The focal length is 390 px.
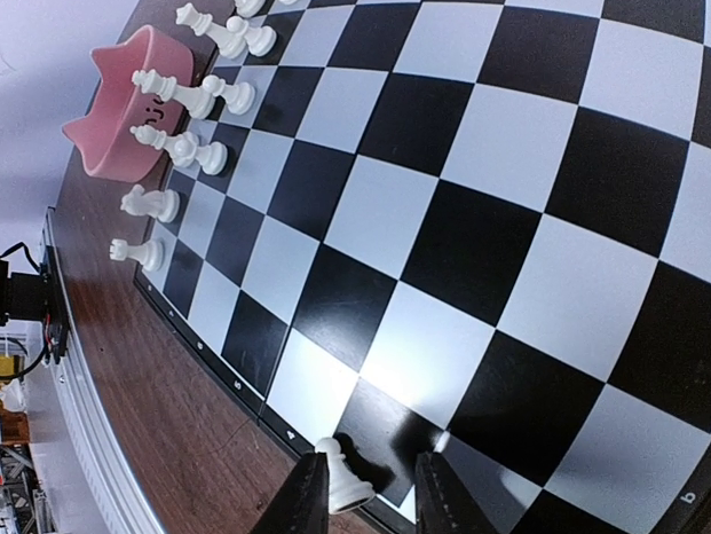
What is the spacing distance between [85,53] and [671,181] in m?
0.663

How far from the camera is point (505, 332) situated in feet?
0.301

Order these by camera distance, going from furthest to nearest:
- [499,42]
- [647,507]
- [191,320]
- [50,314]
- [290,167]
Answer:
1. [50,314]
2. [191,320]
3. [290,167]
4. [499,42]
5. [647,507]

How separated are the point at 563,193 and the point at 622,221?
0.055 ft

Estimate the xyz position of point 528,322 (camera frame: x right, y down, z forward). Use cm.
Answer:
(4.3, 1.4, 8.9)

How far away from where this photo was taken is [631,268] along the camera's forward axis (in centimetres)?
7.5

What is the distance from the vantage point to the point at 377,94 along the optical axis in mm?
123

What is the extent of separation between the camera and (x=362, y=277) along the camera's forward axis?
0.119m

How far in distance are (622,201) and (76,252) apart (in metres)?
0.484

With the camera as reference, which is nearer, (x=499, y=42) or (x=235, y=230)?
(x=499, y=42)

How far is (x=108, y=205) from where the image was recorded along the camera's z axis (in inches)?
12.29

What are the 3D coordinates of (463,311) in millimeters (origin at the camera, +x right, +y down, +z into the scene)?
(28, 12, 99)

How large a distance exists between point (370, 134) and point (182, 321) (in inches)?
4.98

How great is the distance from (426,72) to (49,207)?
0.695 m

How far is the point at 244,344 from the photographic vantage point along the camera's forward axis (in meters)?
0.148

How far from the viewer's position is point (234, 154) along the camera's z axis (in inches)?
6.55

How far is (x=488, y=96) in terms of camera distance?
0.100 metres

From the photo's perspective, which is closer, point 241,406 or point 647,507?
point 647,507

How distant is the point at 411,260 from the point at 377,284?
0.52 inches

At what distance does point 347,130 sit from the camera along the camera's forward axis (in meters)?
0.129

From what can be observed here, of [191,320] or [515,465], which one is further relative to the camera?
[191,320]

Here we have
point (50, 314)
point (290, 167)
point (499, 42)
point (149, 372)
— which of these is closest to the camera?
point (499, 42)

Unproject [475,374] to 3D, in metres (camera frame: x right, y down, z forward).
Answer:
(0.031, 0.028, 0.095)
